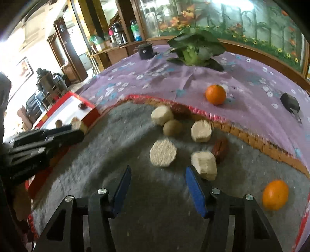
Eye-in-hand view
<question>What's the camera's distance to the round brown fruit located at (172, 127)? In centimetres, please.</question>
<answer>13.8 cm</answer>
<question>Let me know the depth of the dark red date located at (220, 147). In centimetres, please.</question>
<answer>11.4 cm</answer>
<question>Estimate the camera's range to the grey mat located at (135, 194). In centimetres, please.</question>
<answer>11.8 cm</answer>
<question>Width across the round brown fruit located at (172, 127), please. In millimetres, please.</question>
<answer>24 mm</answer>
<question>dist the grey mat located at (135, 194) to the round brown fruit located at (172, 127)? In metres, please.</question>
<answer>0.086 m</answer>
